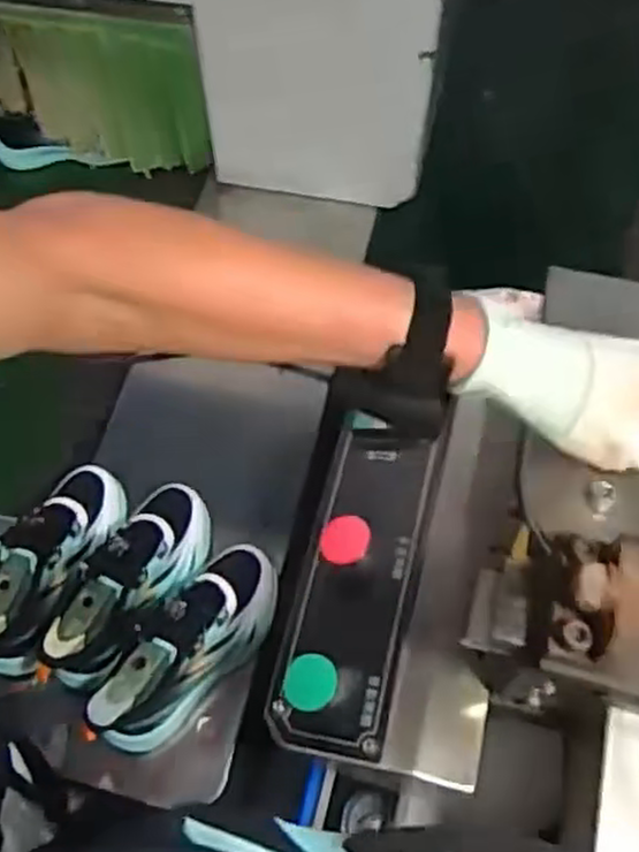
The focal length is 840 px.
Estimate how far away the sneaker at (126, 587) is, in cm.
81.9
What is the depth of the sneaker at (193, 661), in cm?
79.0
